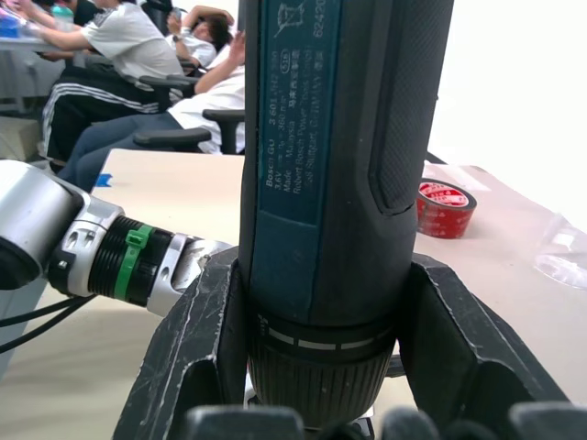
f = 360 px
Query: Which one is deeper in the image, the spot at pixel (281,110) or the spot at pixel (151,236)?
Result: the spot at pixel (151,236)
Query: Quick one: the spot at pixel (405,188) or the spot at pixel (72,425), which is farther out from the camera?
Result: the spot at pixel (72,425)
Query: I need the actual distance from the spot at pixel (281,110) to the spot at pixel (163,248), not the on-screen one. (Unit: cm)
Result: about 21.7 cm
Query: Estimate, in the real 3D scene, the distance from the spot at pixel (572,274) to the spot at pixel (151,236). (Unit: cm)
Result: about 52.2 cm
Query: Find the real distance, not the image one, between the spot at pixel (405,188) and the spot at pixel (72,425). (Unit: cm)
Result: about 26.1 cm
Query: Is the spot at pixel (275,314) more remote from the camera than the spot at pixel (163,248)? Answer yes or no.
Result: no
